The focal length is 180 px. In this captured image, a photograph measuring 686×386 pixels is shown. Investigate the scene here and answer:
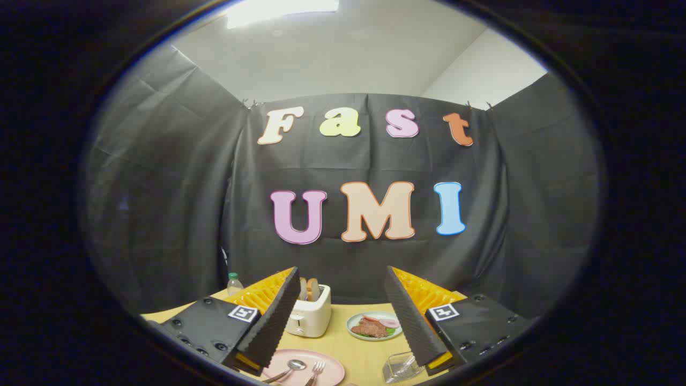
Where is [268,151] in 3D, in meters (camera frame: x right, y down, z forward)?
(-0.478, -0.340, 0.963)

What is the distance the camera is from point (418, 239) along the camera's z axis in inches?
30.74

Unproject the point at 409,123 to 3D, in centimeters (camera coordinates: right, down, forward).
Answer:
(38.3, -53.8, 92.9)

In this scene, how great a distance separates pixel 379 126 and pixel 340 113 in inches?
10.69

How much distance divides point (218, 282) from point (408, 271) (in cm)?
108.9

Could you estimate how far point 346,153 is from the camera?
914 millimetres

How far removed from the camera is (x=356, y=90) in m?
2.08

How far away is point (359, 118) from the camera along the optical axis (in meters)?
0.96

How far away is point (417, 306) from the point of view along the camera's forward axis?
0.08 m

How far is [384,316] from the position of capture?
51.6 centimetres

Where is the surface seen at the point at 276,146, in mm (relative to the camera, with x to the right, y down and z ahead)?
(-431, -373, 966)

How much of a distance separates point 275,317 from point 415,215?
831mm

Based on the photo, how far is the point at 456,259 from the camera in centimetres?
71.4

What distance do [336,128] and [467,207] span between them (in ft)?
2.95

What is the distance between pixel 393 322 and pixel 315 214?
658mm

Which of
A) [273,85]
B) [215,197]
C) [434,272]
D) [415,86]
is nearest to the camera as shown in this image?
[434,272]

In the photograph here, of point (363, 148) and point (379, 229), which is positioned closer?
point (379, 229)

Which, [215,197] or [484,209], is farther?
[215,197]

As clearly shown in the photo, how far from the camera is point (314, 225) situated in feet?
2.75

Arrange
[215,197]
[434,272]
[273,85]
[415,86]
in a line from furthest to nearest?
[415,86]
[273,85]
[215,197]
[434,272]

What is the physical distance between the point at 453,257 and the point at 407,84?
2.65 meters

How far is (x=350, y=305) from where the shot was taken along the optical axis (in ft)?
2.13
